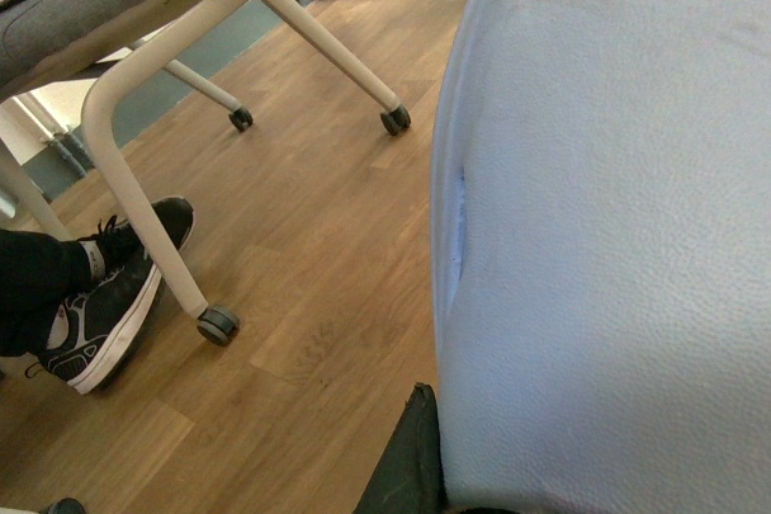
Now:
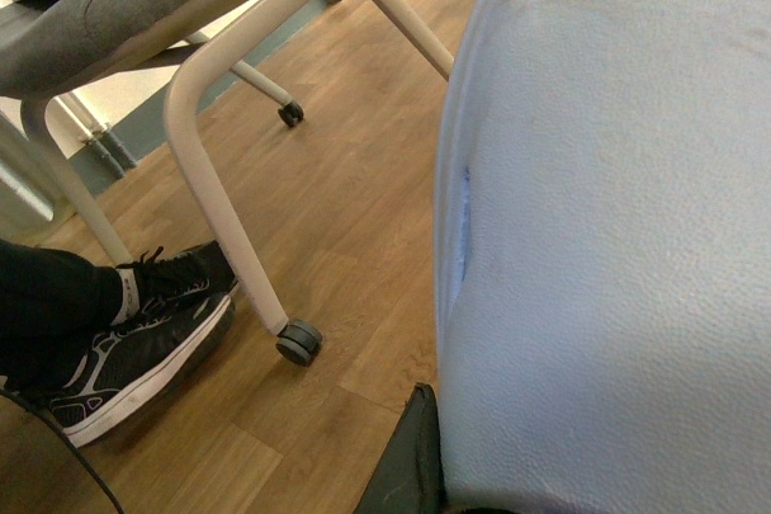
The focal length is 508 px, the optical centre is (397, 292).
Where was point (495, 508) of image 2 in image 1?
on the gripper
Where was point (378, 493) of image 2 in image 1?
on the gripper
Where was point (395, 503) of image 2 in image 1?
on the gripper
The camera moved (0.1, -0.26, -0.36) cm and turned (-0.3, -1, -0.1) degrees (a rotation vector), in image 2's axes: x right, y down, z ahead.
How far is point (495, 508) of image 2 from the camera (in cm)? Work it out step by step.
Same point in image 1: it moves with the camera, so can't triangulate
Depth ≈ 6.3 cm
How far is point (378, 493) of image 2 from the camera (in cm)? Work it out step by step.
Same point in image 1: it moves with the camera, so can't triangulate
Depth ≈ 6.7 cm
